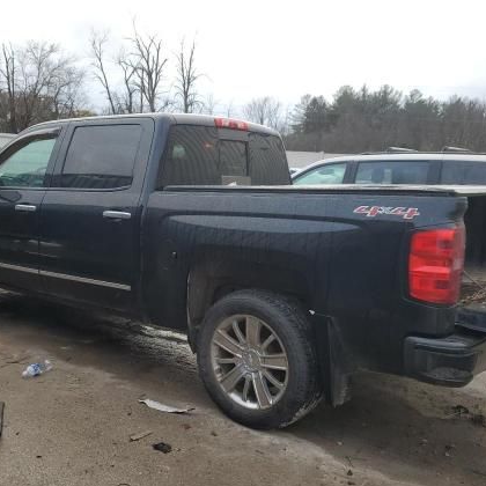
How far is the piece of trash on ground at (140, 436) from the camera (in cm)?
365.2
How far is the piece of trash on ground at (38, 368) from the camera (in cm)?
464.8
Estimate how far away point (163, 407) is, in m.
4.094
